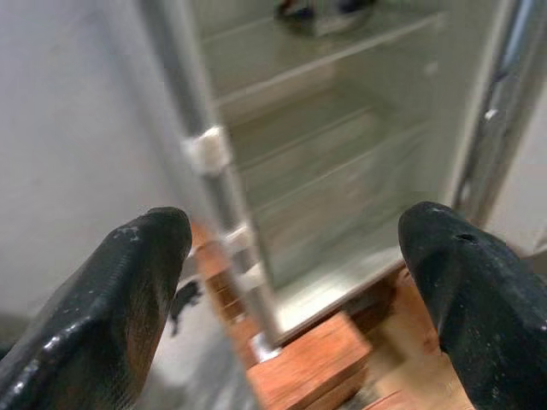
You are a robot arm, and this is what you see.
Q1. Note to self: check how much farther point x=351, y=350 is from the camera than point x=428, y=302. Measure in inches. Answer in JSON.
A1. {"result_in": 20.7}

Q2. How far away does point x=281, y=374 sit from the point where this was shot in inches? Answer in JSON.
A2. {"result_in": 23.5}

Q3. please estimate depth for point x=144, y=48
Measure in inches. Answer in JSON.
A3. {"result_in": 9.9}

Q4. For the log: distance between point x=428, y=302 and point x=144, y=48 in inches? Answer in JSON.
A4. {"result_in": 10.0}

Q5. How much distance separates the camera from point x=210, y=145 in inches? Answer in JSON.
A5. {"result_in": 12.4}

